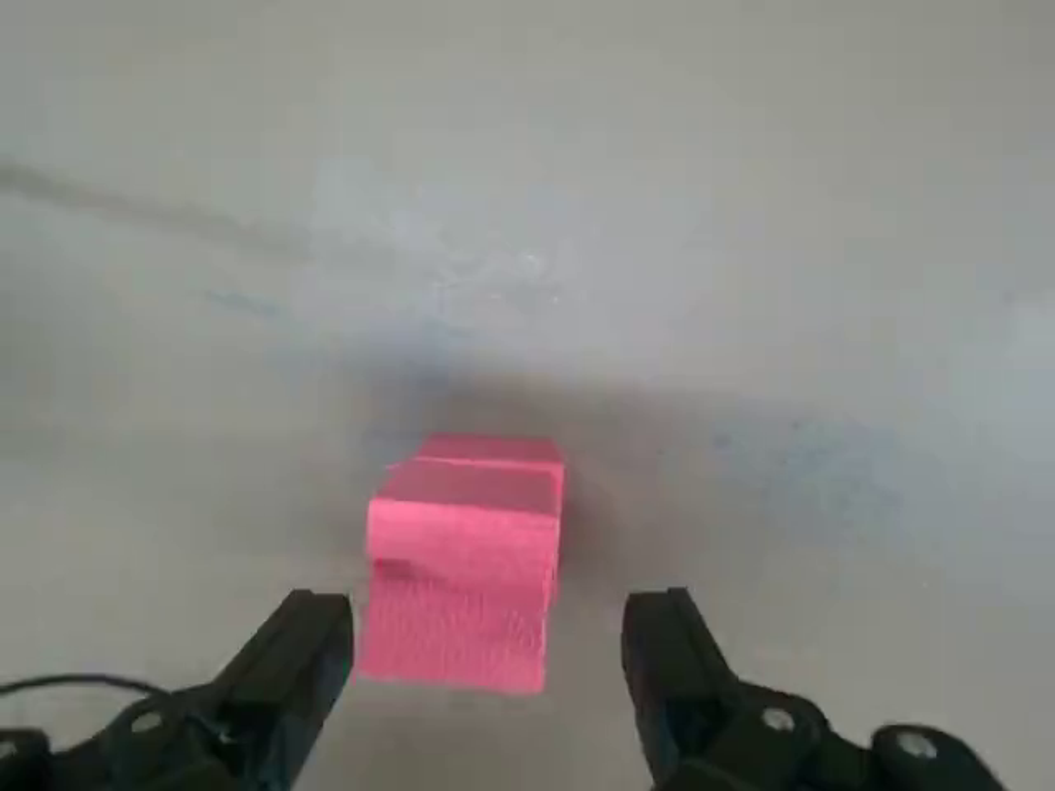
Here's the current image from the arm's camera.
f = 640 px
<question>What's the minimum gripper opening that fits around the block @ (465, 559)? Answer in meters. Tell me briefly.</question>
<answer>That'd be about 0.059 m.</answer>
